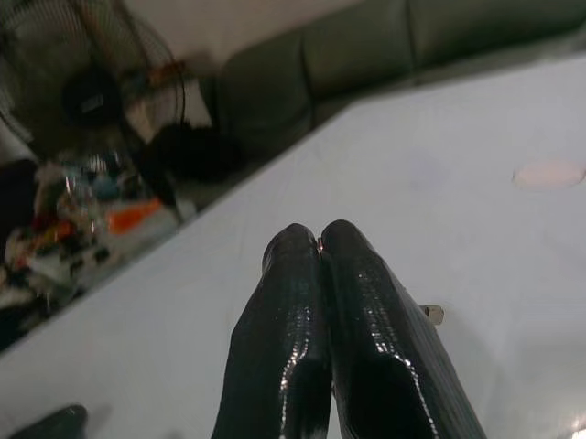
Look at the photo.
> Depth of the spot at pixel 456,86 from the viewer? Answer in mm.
about 673 mm
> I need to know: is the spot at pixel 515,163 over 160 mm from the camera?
yes
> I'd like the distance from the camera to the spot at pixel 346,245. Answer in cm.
about 8.0 cm
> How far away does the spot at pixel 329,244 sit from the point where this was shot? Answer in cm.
about 8.5 cm
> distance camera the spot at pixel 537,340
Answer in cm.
about 18.2 cm
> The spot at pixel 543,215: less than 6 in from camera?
no
